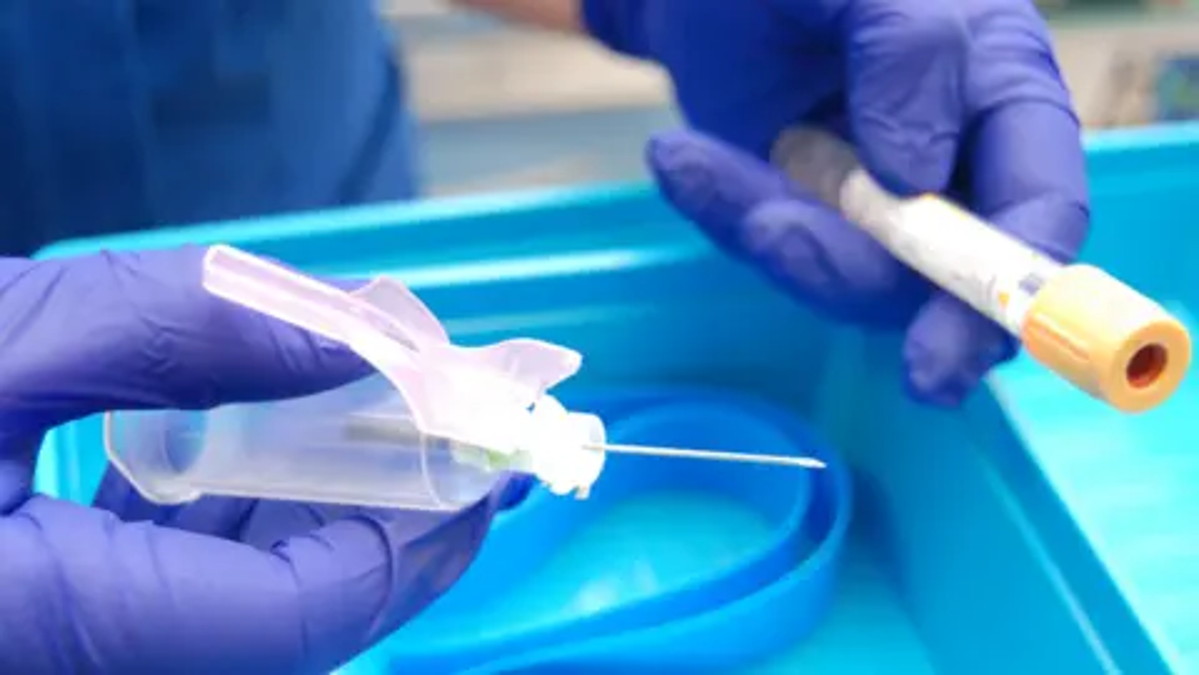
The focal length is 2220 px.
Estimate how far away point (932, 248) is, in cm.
33.2
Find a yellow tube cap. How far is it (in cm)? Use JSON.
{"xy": [1107, 338], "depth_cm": 29.0}
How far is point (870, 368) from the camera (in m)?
0.372
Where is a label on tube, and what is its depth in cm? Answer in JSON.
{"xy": [950, 248], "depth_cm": 32.9}
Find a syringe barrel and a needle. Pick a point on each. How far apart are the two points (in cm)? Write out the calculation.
Syringe barrel: at (296, 453), depth ≈ 30.9 cm
Needle: at (705, 456), depth ≈ 28.7 cm
Gap across the image ≈ 5.6 cm
Depth gap = 30.9 − 28.7 = 2.2 cm
Total distance = √(gap across the image² + depth gap²) = √(5.6² + 2.2²) = 6.0 cm
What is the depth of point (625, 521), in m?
0.369
